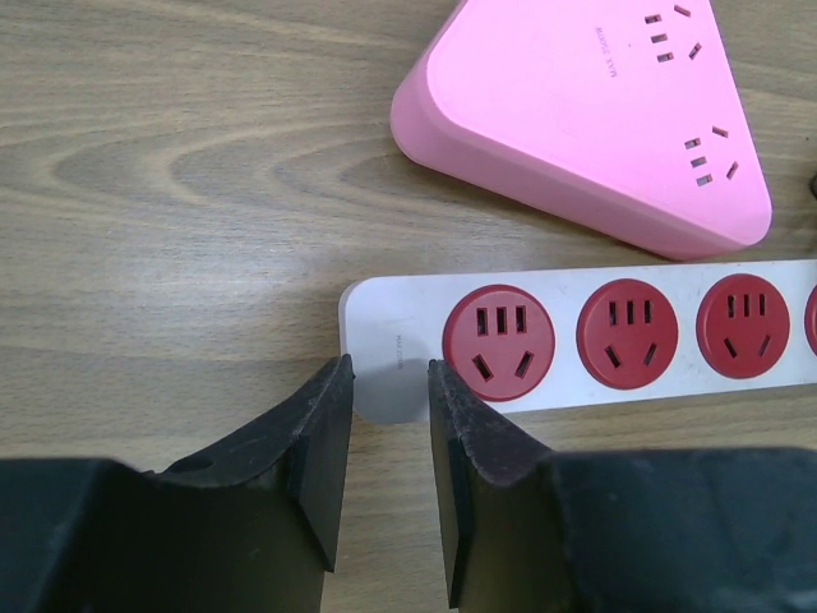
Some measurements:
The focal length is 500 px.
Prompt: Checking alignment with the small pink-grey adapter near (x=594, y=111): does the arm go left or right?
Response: Right

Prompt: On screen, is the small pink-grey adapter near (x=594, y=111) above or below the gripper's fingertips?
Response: Above

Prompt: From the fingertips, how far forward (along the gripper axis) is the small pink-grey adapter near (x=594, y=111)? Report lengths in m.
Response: 0.059 meters

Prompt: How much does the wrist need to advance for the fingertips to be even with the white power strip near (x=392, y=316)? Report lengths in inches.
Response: 0.5 inches

